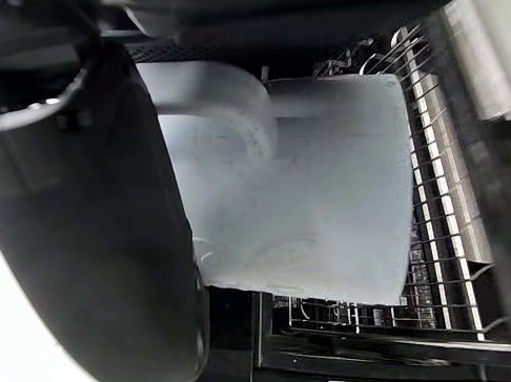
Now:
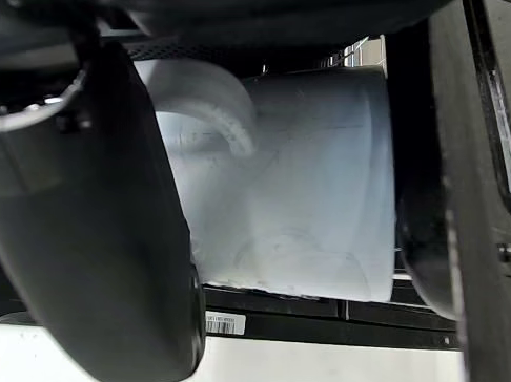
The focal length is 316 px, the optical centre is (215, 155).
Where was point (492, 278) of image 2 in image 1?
out of view
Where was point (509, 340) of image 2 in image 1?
out of view
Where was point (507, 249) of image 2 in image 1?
out of view
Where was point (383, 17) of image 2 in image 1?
on the gripper
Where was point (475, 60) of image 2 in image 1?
out of view
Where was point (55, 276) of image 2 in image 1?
on the gripper
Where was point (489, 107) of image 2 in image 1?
out of view
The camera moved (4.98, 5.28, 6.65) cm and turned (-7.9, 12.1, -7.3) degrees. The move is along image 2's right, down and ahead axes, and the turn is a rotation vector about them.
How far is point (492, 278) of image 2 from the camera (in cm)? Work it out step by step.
Match in image 1: out of view, so can't triangulate
Estimated depth ≈ 5.1 cm
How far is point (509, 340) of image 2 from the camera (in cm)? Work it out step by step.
Match in image 1: out of view, so can't triangulate
Estimated depth ≈ 4.7 cm
